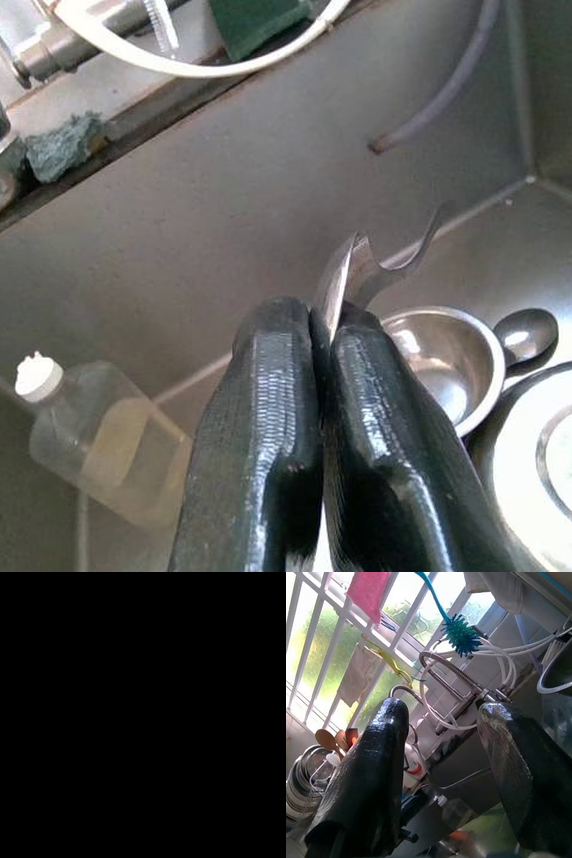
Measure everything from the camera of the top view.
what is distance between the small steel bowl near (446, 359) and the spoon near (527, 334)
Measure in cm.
6.2
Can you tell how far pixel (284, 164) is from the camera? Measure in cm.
37.1
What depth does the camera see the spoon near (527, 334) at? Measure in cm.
34.5
